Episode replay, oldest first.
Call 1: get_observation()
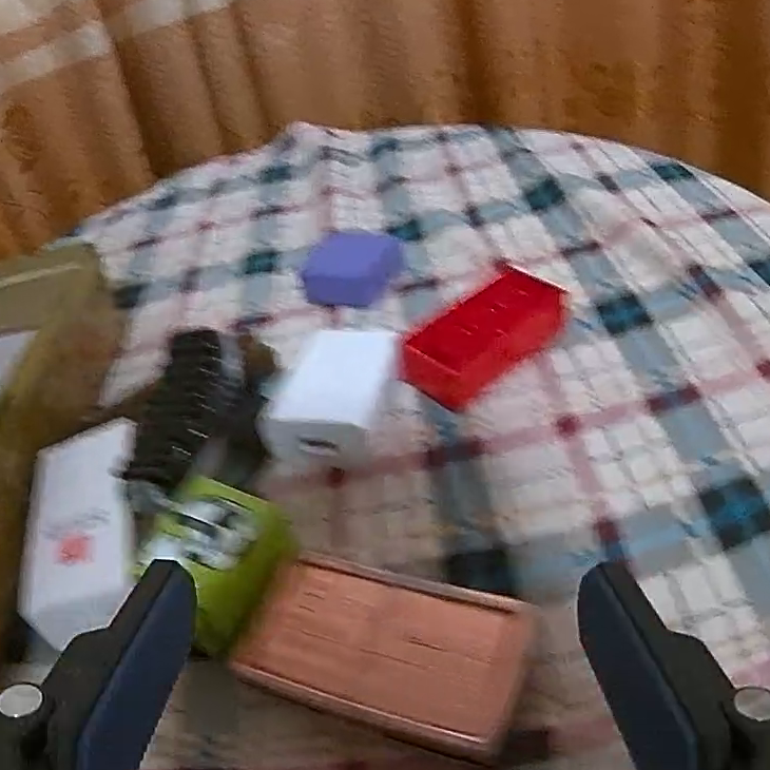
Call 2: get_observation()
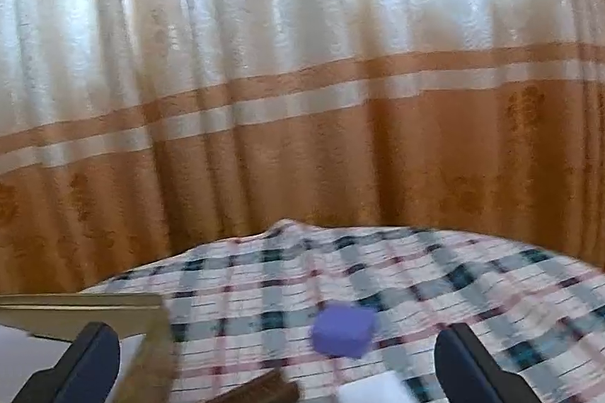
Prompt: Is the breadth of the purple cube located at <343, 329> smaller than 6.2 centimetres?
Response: Yes

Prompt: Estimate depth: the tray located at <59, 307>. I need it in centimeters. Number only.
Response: 32.1

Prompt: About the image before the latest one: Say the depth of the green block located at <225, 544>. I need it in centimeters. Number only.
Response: 17.3

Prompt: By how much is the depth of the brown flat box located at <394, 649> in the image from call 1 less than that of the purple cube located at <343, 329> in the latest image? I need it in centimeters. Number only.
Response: 13.2

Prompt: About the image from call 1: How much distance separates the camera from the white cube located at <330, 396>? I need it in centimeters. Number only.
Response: 22.5

